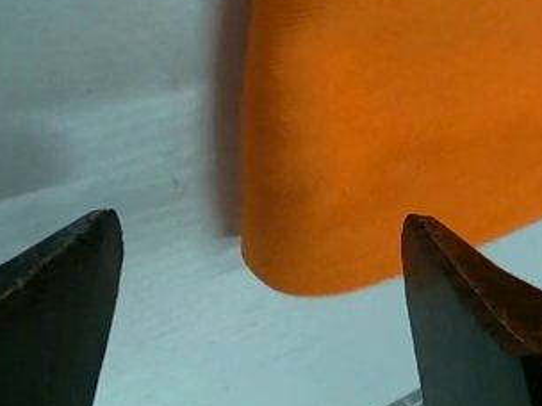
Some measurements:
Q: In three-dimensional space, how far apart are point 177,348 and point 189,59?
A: 108 mm
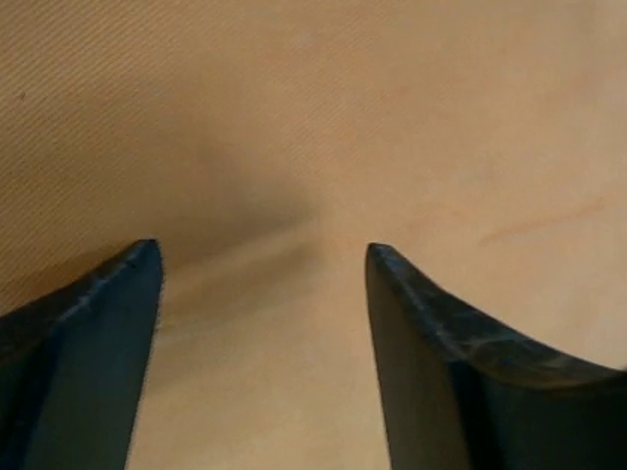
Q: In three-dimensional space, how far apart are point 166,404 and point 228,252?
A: 59 mm
